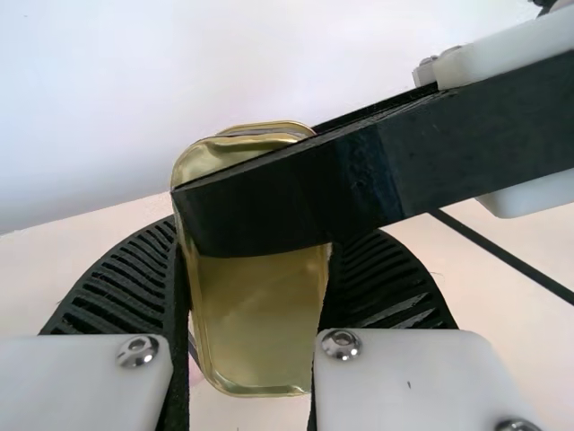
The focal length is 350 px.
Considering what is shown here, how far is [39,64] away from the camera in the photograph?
1.107 feet

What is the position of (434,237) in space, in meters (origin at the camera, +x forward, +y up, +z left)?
(0.451, -0.036, -0.191)

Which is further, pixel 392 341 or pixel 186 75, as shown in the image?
pixel 186 75

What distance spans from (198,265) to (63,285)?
29.0 centimetres

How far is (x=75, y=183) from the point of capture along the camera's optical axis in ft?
1.372

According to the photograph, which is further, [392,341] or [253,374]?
[253,374]

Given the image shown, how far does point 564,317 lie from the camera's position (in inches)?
14.48

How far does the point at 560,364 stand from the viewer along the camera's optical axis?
0.320 meters

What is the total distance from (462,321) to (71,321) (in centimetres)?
36.0

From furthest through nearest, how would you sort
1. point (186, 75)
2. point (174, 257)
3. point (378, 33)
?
1. point (378, 33)
2. point (186, 75)
3. point (174, 257)

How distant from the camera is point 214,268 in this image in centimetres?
10.6

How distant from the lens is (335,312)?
0.275 feet

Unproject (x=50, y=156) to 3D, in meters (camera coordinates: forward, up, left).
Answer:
(0.387, 0.059, 0.264)

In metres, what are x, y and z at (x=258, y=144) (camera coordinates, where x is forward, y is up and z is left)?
(0.098, 0.018, 0.008)

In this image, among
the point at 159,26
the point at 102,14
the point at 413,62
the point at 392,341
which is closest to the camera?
the point at 392,341

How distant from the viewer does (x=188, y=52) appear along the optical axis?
1.370 ft

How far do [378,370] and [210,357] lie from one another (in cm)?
6.9

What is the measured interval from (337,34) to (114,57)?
1.076ft

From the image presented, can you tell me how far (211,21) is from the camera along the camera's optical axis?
1.359 ft

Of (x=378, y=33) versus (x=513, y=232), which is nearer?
(x=513, y=232)

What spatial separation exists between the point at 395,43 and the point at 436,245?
1.284 feet

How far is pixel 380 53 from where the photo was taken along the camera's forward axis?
61.7 cm
